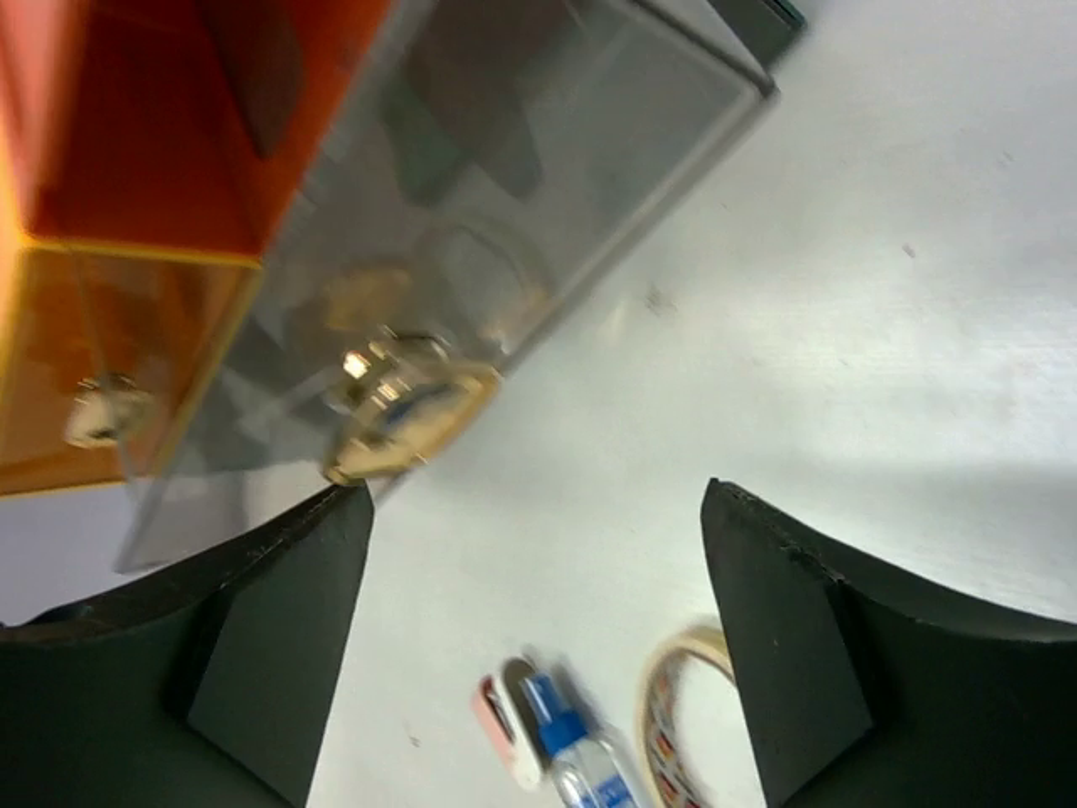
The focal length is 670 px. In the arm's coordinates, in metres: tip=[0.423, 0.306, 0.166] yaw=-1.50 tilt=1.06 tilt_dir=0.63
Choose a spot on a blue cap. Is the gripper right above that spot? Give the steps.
Blue cap: at (562, 728)
Where the gripper would land: (816, 443)
Gap right in the picture ≈ -0.122 m
Gap up in the picture ≈ -0.153 m
Picture right, in the arm's axes = (cos(yaw), sin(yaw)) = (cos(-1.50), sin(-1.50)) = (0.071, -0.997)
Picture up, in the arm's axes = (-sin(yaw), cos(yaw)) = (0.997, 0.071)
Move = gap right × picture right + gap up × picture up = -0.122 × (0.071, -0.997) + (-0.153) × (0.997, 0.071) = (-0.161, 0.111) m
New position = tip + move = (0.423, 0.306) + (-0.161, 0.111) = (0.262, 0.417) m
Distance to move = √((-0.161)² + 0.111²) = 0.196 m
Lined up (within 0.02 m)? 0.196 ≥ 0.02, so no
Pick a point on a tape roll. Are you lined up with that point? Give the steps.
Tape roll: at (700, 643)
Where the gripper would land: (816, 443)
Gap right in the picture ≈ -0.049 m
Gap up in the picture ≈ -0.093 m
Picture right, in the arm's axes = (cos(yaw), sin(yaw)) = (cos(-1.50), sin(-1.50)) = (0.071, -0.997)
Picture up, in the arm's axes = (-sin(yaw), cos(yaw)) = (0.997, 0.071)
Move = gap right × picture right + gap up × picture up = -0.049 × (0.071, -0.997) + (-0.093) × (0.997, 0.071) = (-0.096, 0.042) m
New position = tip + move = (0.423, 0.306) + (-0.096, 0.042) = (0.327, 0.348) m
Distance to move = √((-0.096)² + 0.042²) = 0.105 m
Lined up (within 0.02 m)? 0.105 ≥ 0.02, so no
